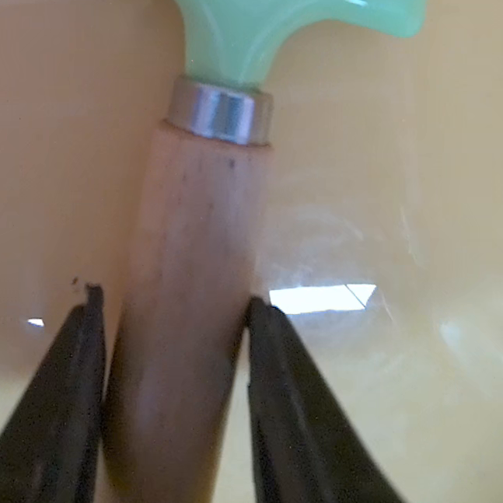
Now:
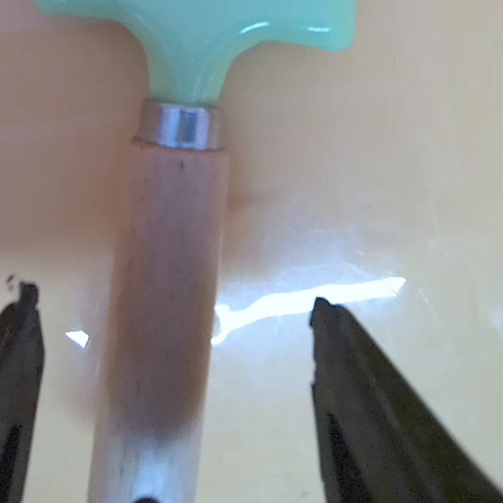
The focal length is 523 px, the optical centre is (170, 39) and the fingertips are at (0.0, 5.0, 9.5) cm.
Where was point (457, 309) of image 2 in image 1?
[416, 320]
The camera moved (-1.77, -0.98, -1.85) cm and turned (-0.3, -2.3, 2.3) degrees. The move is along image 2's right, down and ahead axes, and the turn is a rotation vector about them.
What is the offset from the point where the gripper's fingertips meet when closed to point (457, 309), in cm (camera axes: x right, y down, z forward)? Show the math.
Same point in image 1: (416, 320)
Lens distortion: small
Corrected for the turn = (416, 320) rotated by (0.3, 2.3, -2.3) degrees = (453, 311)
Disparity in x = 453 - 457 = -4 px, too small to triangulate
Depth by eye ≈ 12.4 cm
Right of the camera ≈ 6.8 cm
Down from the camera ≈ 6.0 cm
From the fingertips = (right, down, depth) - fingertips = (6.8, 6.0, 12.4) - (0.0, 5.0, 9.5) = (6.8, 1.0, 2.9) cm
Is that point where the fingertips would close? no
